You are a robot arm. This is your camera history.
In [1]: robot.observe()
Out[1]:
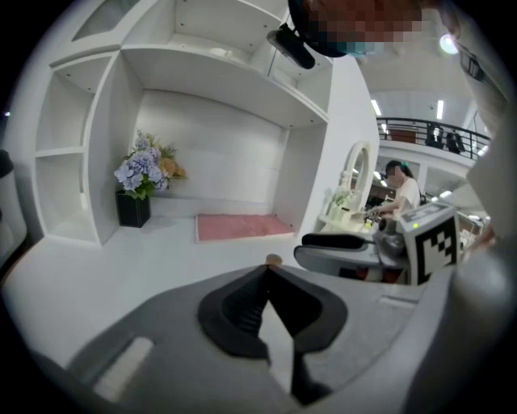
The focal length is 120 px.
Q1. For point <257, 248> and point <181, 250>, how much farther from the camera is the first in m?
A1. 0.132 m

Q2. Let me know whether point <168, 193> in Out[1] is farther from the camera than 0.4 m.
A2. Yes

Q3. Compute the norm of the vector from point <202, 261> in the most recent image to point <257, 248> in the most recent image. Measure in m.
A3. 0.236 m

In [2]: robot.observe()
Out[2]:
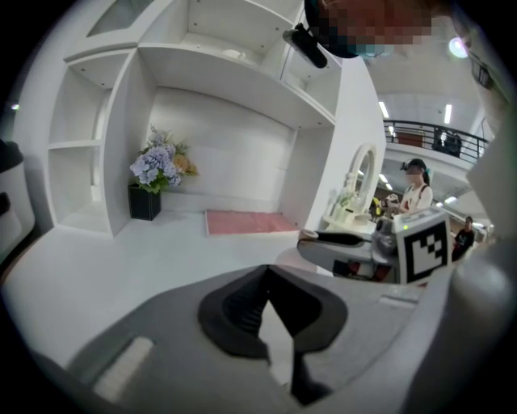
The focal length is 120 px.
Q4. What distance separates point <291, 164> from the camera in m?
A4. 0.856 m

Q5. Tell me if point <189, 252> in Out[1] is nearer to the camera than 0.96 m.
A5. Yes

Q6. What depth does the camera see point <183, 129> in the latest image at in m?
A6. 0.541 m

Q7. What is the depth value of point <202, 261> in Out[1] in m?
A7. 0.372 m

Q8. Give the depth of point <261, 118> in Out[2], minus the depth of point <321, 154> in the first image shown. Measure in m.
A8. 0.099 m

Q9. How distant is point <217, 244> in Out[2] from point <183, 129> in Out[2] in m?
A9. 0.642 m

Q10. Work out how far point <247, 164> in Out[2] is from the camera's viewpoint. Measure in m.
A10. 0.772 m

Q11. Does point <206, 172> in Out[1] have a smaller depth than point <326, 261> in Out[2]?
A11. No

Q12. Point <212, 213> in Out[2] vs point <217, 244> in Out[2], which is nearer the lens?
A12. Point <217, 244> in Out[2]

